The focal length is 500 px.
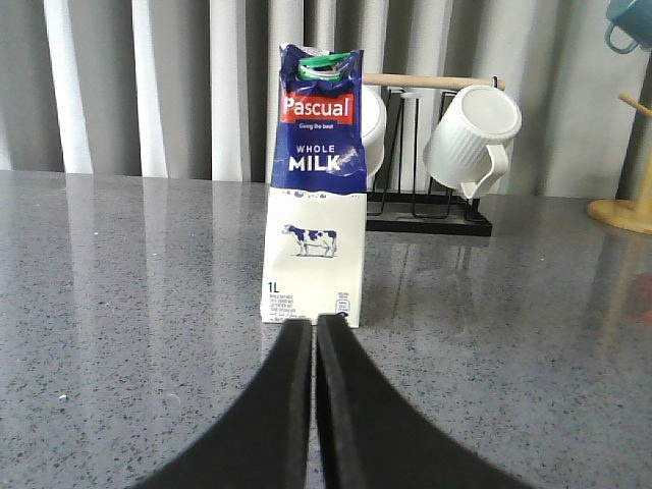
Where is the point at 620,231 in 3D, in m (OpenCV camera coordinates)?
(0.367, 0.012, 0.629)

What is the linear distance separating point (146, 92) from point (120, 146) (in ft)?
0.348

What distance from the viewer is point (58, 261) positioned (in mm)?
471

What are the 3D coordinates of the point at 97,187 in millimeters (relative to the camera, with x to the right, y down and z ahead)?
(-320, -48, 702)

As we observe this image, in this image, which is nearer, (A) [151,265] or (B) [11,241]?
(A) [151,265]

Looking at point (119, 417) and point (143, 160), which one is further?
point (143, 160)

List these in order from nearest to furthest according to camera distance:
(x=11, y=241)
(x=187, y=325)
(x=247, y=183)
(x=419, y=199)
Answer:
(x=187, y=325) < (x=11, y=241) < (x=419, y=199) < (x=247, y=183)

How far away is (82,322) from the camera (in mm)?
373

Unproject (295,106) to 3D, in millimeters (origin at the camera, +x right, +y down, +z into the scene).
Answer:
(-20, -74, 321)

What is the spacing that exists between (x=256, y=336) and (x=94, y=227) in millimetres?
293

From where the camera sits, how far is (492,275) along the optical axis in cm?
48.9

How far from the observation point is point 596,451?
0.901 ft

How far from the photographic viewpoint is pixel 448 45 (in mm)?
729

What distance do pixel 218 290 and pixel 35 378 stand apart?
0.499 ft

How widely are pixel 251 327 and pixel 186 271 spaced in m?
0.119

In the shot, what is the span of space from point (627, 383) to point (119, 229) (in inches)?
19.36

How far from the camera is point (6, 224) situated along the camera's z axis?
55.2cm

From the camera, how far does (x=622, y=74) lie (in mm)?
734

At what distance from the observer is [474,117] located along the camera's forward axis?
52.8 centimetres

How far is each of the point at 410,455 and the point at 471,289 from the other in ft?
1.355

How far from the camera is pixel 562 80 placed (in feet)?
2.510

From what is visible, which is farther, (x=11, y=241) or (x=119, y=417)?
(x=11, y=241)

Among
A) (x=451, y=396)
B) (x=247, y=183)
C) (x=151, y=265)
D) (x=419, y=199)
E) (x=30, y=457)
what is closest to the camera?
(x=30, y=457)
